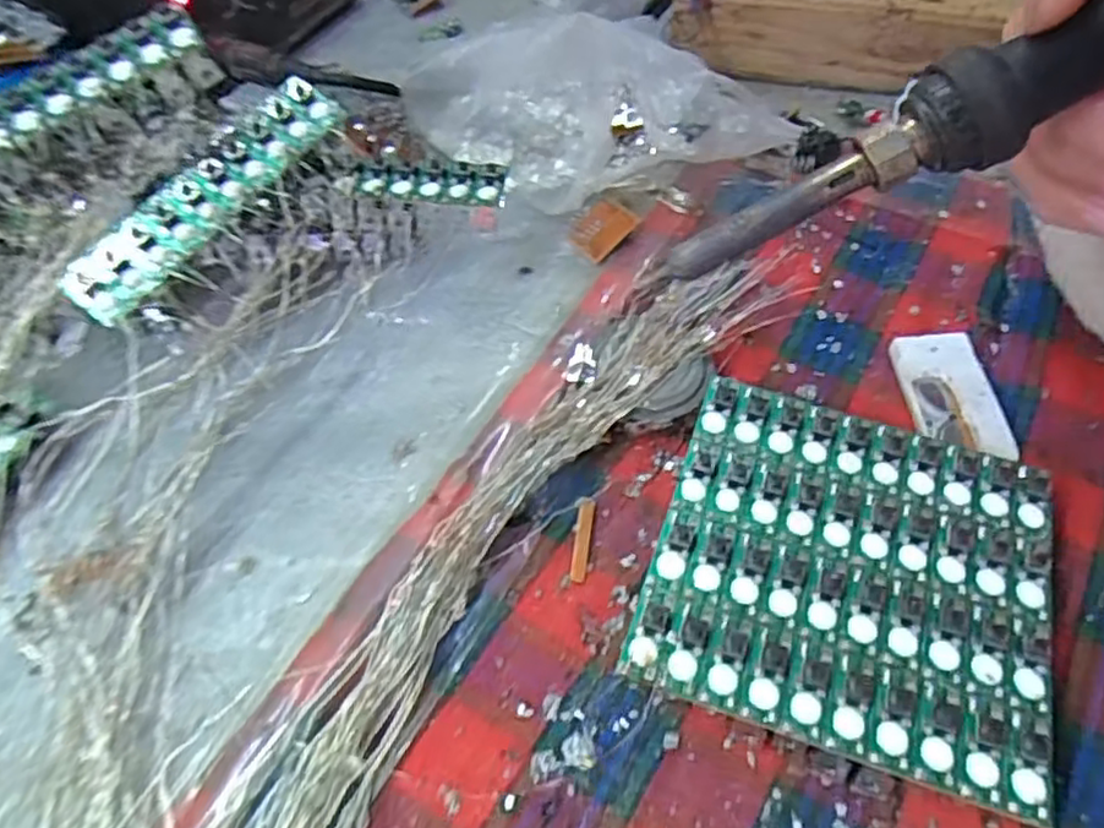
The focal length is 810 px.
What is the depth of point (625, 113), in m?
0.282
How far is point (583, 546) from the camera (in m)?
0.217
